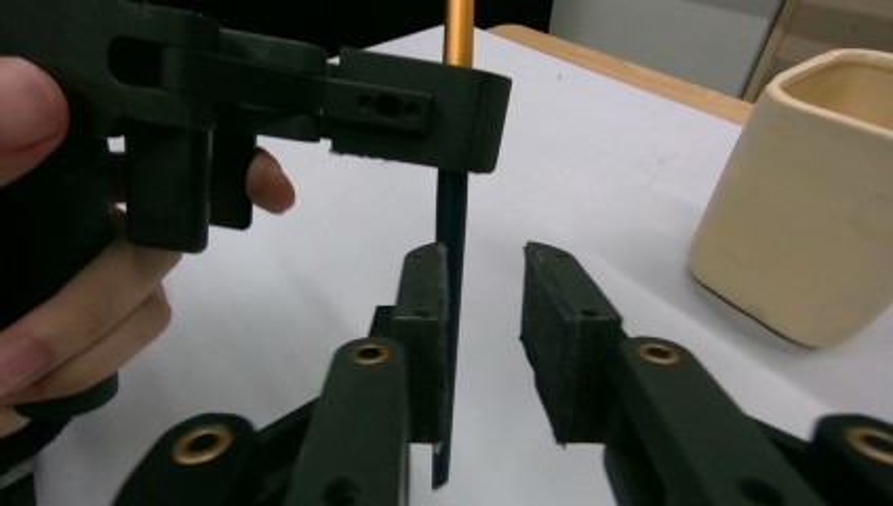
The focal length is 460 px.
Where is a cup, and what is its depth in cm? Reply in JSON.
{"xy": [792, 245], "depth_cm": 19.5}
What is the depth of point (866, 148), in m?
0.161
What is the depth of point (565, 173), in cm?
33.2
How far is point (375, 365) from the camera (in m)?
0.066
